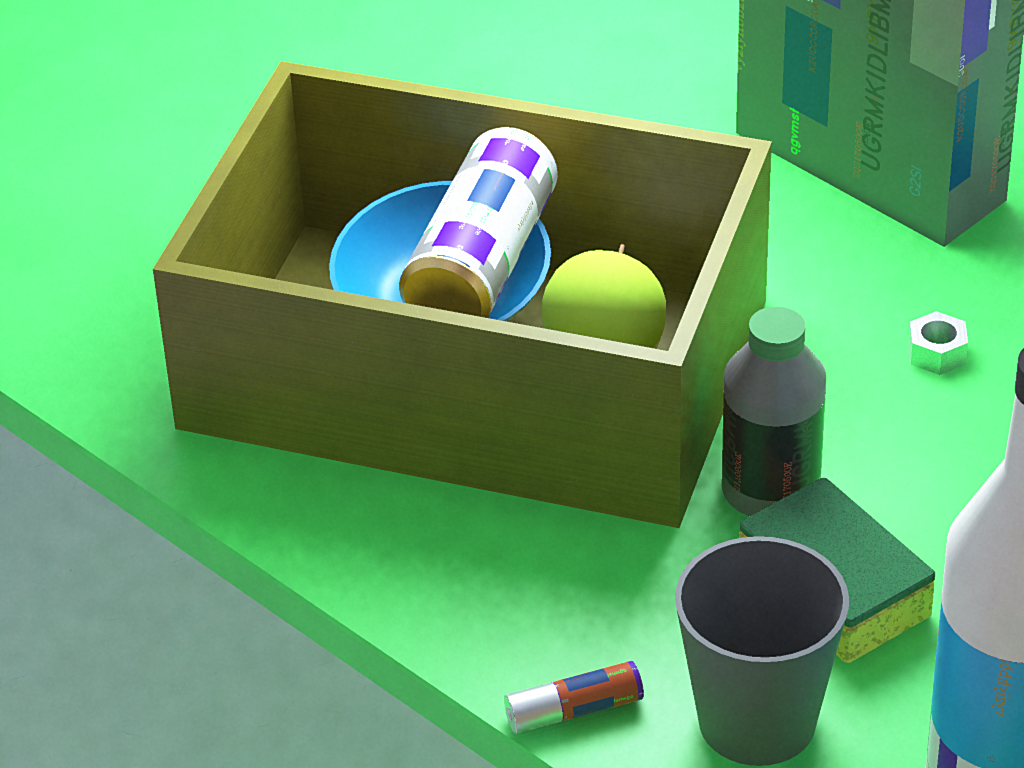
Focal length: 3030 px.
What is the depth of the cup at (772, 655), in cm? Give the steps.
Actual span ≈ 11.4 cm
Opposite edges: (749, 537), (792, 757)
Span in pixels = √((792 − 749)² + (757 − 537)²) = 224 px
Depth = focal length × actual span / span in pixels = 3030 × 11.4 / 224 = 154.2 cm
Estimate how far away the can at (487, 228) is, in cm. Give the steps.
Actual span ≈ 5.2 cm
Opposite edges: (440, 204), (523, 247)
Span in pixels = √((523 − 440)² + (247 − 204)²) = 93 px
Depth = focal length × actual span / span in pixels = 3030 × 5.2 / 93 = 169.4 cm
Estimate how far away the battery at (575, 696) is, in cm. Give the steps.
Actual span ≈ 7.3 cm
Opposite edges: (506, 715), (641, 678)
Span in pixels = √((641 − 506)² + (715 − 678)²) = 140 px
Depth = focal length × actual span / span in pixels = 3030 × 7.3 / 140 = 158.0 cm
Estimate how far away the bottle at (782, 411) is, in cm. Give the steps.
Actual span ≈ 5.5 cm
Opposite edges: (723, 409), (824, 413)
Span in pixels = √((824 − 723)² + (413 − 409)²) = 101 px
Depth = focal length × actual span / span in pixels = 3030 × 5.5 / 101 = 165.0 cm
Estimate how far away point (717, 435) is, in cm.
172.8
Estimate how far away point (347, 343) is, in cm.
165.7
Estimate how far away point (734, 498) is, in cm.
167.9
